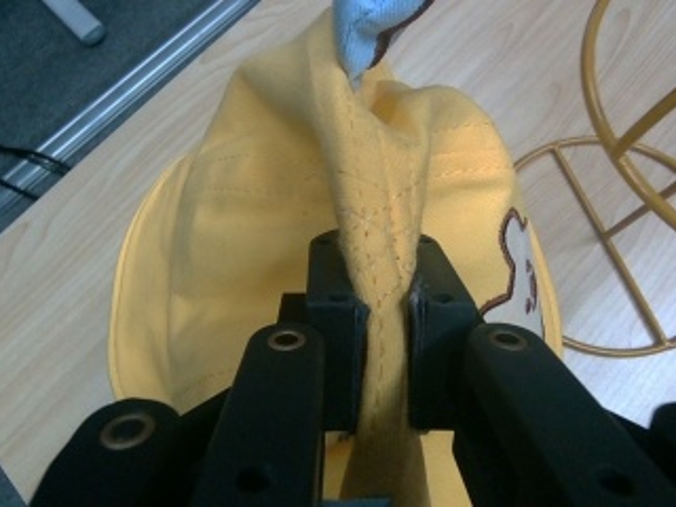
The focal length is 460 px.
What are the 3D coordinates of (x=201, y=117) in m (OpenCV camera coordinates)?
(-0.115, -0.114, 0.382)

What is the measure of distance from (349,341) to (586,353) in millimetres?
275

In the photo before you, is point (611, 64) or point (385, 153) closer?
point (385, 153)

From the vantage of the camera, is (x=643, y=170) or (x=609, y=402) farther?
(x=643, y=170)

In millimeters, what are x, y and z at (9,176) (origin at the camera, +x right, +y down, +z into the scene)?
(-819, -192, 1114)

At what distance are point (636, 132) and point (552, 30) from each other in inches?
11.64

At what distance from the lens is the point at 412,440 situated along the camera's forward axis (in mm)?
85

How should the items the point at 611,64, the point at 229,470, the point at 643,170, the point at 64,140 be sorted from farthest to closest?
the point at 64,140
the point at 611,64
the point at 643,170
the point at 229,470

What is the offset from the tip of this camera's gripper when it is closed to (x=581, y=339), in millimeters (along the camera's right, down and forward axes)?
(152, 48, 188)

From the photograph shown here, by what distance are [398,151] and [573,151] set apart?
298 millimetres

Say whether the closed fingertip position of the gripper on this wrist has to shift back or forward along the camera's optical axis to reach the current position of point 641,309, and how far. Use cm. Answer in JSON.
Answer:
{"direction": "forward", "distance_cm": 19.0}

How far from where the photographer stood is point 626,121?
13.66 inches

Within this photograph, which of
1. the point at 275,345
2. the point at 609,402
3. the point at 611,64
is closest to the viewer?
the point at 275,345

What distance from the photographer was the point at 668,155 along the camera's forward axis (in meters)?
0.336

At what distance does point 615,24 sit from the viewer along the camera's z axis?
373 mm

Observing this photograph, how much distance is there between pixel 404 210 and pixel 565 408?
0.049 m

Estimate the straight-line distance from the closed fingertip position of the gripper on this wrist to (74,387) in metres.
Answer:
0.300

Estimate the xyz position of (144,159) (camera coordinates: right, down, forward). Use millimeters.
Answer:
(-160, -78, 374)

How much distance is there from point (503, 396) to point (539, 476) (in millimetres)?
12

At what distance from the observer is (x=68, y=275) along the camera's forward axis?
0.349 m

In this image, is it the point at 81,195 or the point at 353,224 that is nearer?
the point at 353,224

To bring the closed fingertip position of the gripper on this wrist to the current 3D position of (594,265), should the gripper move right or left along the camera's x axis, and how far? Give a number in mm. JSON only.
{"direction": "right", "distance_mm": 169}

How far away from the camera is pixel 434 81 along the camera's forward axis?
0.373 m

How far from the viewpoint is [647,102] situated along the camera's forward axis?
350mm

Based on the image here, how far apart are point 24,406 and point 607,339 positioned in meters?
0.405

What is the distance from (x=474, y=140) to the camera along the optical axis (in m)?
0.160

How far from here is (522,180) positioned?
0.340 metres
